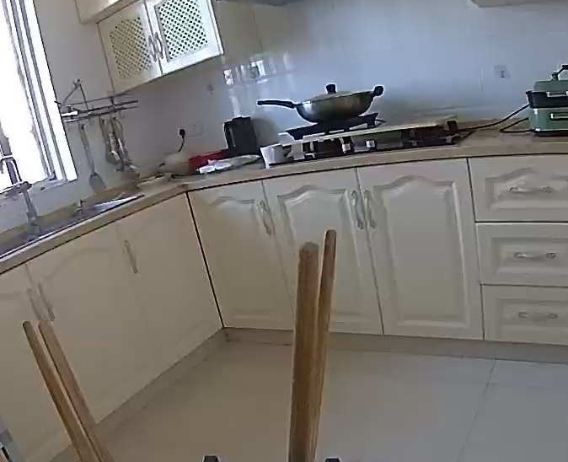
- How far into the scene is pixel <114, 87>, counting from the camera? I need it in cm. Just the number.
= 265.6
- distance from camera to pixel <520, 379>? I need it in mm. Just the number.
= 1610
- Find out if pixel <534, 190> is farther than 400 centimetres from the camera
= no
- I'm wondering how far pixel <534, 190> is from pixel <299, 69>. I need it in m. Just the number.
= 1.288
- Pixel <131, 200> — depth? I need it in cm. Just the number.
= 207.2
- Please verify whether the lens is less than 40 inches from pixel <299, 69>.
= no
